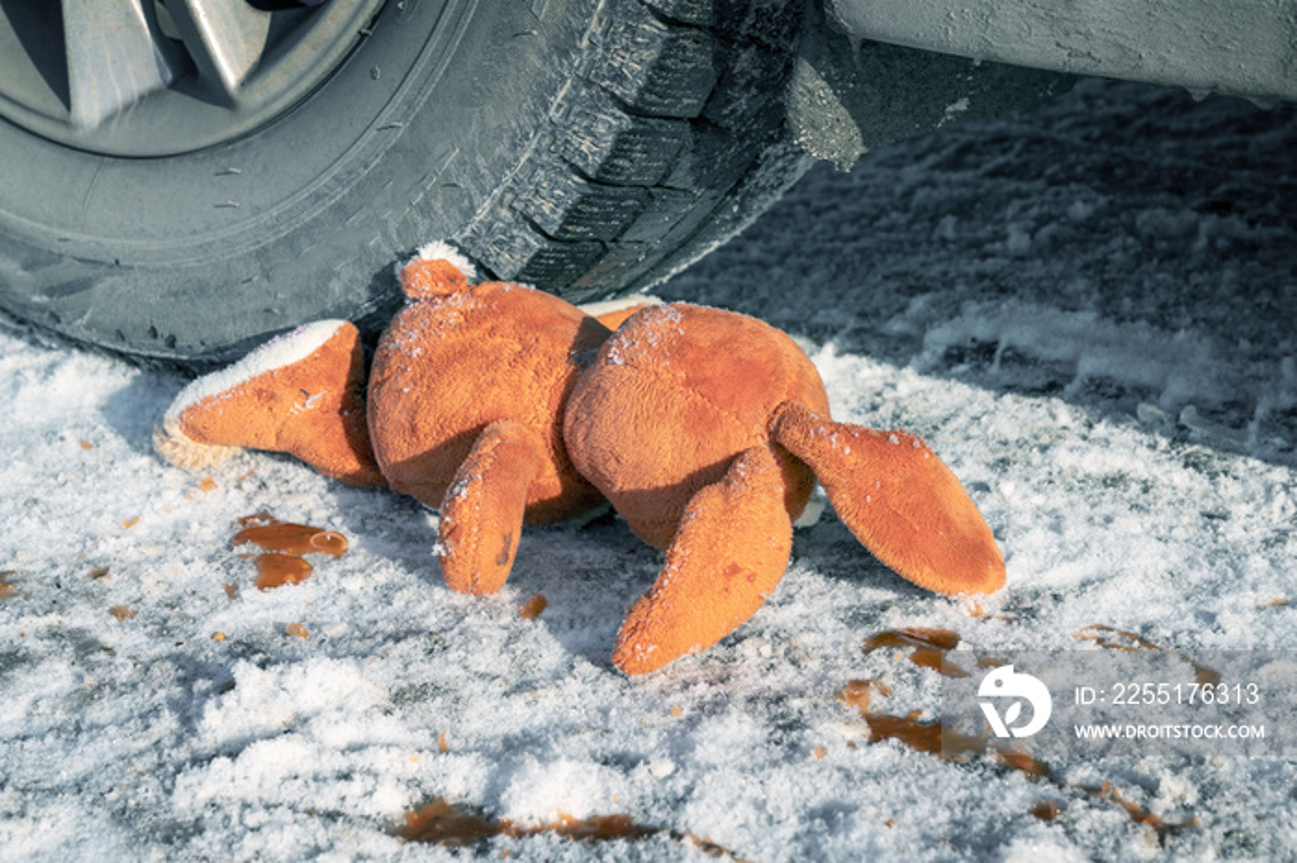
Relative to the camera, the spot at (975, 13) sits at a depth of 78.7cm.
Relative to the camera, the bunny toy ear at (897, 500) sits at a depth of 77.6cm.
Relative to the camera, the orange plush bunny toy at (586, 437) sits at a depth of 83.4cm.
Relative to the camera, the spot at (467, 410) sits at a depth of 86.8cm.
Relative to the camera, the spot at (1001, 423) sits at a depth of 98.2cm.
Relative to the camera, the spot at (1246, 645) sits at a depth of 76.4cm.
